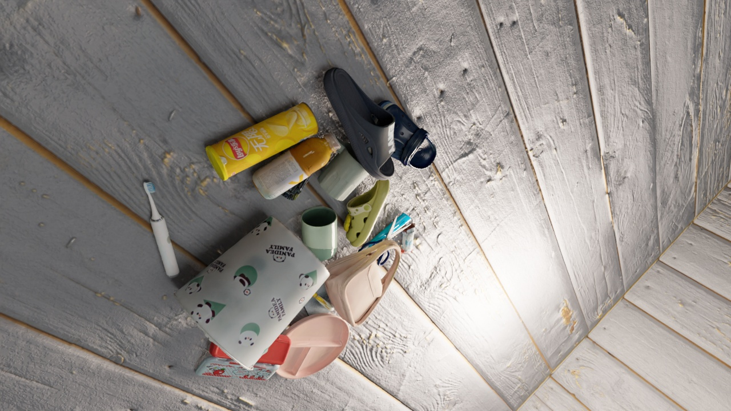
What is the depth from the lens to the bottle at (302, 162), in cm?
106.8
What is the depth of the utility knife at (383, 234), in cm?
139.7
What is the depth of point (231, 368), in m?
1.25
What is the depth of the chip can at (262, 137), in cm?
101.6
